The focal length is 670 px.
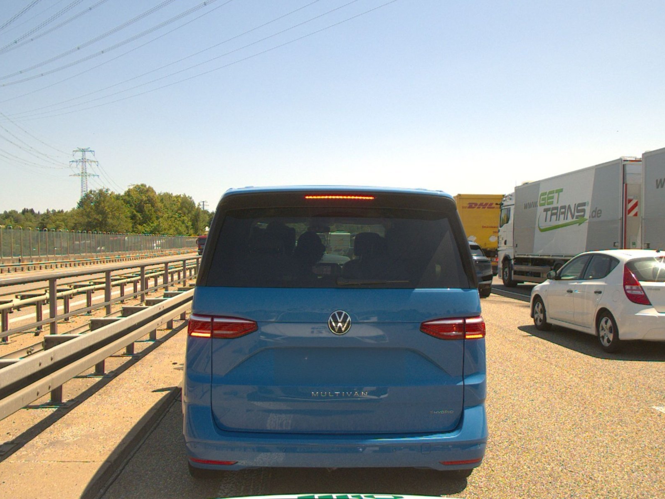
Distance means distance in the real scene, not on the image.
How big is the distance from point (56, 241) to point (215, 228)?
219 feet

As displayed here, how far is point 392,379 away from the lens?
12.4 ft

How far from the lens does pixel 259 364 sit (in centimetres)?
377

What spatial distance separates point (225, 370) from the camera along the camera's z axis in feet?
12.4

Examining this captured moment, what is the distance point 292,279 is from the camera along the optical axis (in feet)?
12.5

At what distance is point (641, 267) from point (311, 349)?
7.69 meters

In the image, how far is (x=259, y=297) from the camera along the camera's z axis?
12.3 ft

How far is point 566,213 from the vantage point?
20509 mm

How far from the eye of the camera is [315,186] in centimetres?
440

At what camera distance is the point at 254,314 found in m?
3.70

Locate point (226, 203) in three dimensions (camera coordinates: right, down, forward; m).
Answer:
(-0.62, -0.26, 3.90)

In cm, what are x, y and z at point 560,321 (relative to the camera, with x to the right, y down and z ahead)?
(400, 120, 1191)

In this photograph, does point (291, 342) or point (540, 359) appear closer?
point (291, 342)

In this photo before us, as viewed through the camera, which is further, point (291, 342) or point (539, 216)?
point (539, 216)

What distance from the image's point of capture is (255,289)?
3.75 metres

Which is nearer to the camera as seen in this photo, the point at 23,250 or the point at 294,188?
the point at 294,188

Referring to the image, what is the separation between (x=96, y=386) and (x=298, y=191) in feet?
13.7

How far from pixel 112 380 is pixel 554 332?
8090 millimetres

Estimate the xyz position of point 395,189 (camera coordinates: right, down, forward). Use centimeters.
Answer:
(42, -39, 457)

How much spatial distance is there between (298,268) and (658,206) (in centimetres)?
1383

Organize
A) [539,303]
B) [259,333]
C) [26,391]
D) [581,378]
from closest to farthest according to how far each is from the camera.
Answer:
[259,333]
[26,391]
[581,378]
[539,303]

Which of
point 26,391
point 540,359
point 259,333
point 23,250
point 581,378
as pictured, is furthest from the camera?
point 23,250

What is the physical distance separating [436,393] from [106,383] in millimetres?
4415
